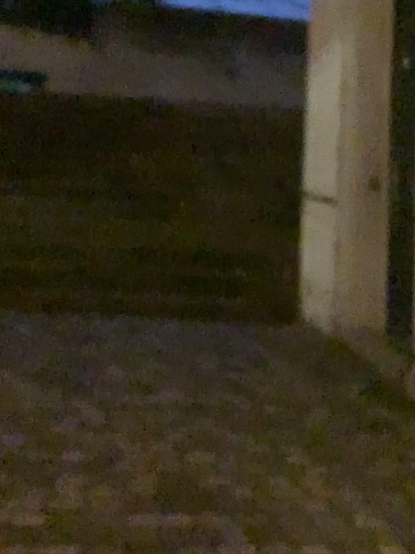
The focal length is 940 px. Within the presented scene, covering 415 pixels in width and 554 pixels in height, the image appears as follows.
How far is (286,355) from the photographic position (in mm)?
4471

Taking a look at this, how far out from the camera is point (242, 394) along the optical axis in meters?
3.71

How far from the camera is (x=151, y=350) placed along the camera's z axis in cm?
442

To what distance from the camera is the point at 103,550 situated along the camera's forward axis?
2.20m

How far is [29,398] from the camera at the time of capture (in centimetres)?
354

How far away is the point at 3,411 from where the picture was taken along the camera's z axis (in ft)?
11.0

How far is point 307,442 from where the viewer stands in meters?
3.13

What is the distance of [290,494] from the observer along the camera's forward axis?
8.60 ft

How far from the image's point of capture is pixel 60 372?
3.95 metres
